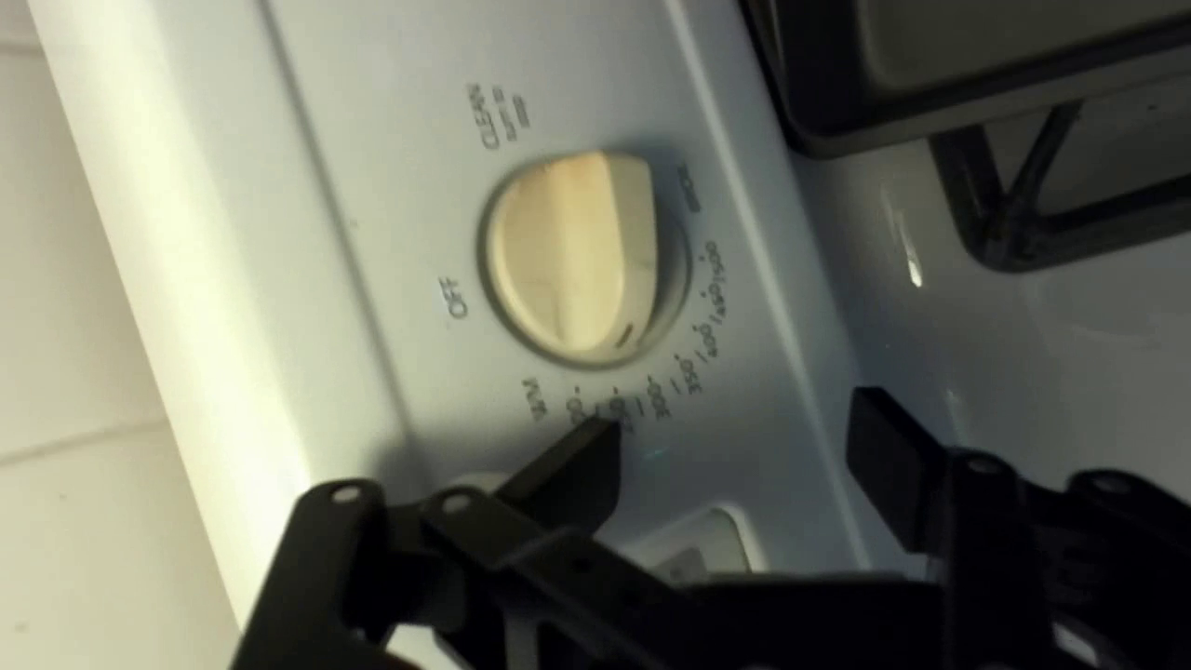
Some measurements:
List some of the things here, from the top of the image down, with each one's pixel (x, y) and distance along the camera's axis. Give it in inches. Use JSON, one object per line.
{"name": "black pan", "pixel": [846, 76], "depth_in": 10.1}
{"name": "white stove", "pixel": [293, 198], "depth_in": 5.4}

